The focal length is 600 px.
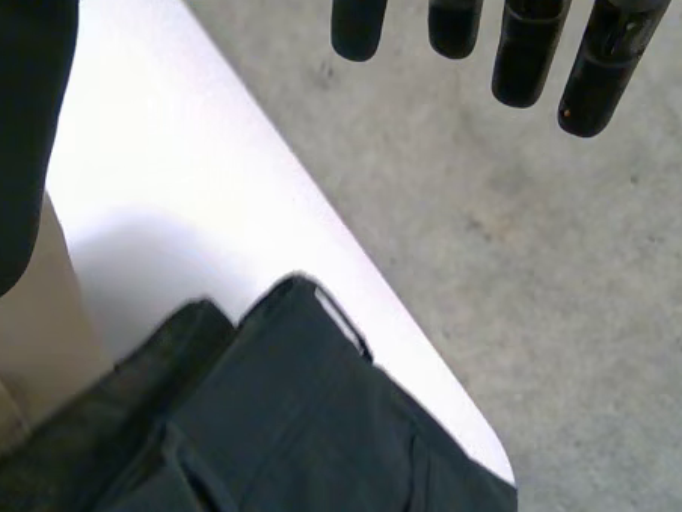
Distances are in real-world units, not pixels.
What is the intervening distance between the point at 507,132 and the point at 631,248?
0.158 metres

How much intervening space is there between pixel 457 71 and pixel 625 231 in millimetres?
214

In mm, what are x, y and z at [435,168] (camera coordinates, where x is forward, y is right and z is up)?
(578, 91, 84)

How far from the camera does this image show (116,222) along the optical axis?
1.025ft

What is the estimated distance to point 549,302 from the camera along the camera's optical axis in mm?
586

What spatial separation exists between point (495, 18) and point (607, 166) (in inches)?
6.52

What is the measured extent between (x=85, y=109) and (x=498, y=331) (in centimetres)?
43.7

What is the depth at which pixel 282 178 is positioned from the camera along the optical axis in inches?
21.33

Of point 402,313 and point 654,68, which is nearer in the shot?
point 654,68

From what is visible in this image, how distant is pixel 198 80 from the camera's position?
0.506m

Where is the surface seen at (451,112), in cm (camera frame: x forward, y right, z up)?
(56.0, 10.4, 13.4)

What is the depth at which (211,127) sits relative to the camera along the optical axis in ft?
1.563

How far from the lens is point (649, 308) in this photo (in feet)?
1.849

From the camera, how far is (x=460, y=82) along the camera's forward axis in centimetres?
55.0

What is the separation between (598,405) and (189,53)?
521mm

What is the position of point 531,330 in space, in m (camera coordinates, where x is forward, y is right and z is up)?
(0.598, 0.192, -0.075)

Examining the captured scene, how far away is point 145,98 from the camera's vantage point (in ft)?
1.350

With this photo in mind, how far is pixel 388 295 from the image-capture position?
23.58 inches

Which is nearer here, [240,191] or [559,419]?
[240,191]

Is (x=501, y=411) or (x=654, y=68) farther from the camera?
(x=501, y=411)

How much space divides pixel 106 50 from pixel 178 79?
78 millimetres
